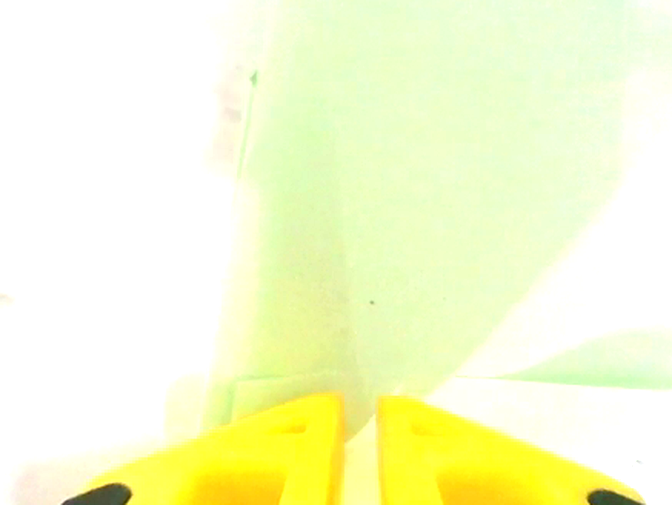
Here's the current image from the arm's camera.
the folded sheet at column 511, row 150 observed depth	4 inches
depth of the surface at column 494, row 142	4 inches
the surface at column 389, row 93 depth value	3 inches
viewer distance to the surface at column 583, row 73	4 inches
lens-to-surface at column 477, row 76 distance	4 inches
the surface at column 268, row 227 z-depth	3 inches
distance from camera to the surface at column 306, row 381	4 inches
